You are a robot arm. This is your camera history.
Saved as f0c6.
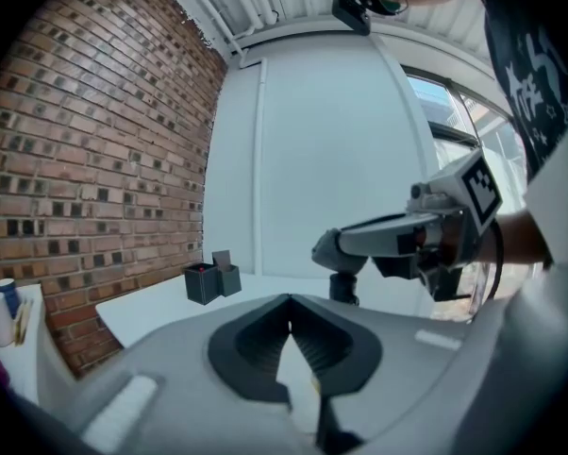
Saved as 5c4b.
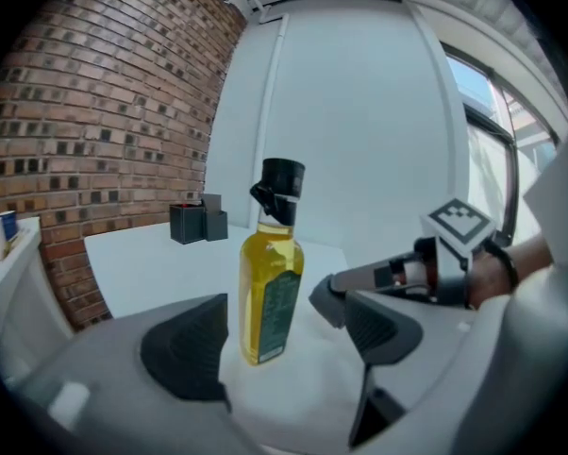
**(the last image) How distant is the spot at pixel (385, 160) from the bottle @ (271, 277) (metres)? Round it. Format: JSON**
{"answer_m": 0.62}

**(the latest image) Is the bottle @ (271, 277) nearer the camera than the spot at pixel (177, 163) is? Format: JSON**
{"answer": true}

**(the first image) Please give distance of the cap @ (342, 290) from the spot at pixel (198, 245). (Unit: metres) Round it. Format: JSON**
{"answer_m": 0.87}

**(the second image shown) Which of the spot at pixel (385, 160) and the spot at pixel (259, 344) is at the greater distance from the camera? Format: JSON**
{"answer": "spot at pixel (385, 160)"}

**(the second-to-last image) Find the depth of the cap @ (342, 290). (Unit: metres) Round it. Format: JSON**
{"answer_m": 0.14}

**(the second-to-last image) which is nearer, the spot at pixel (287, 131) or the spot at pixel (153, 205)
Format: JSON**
{"answer": "spot at pixel (153, 205)"}

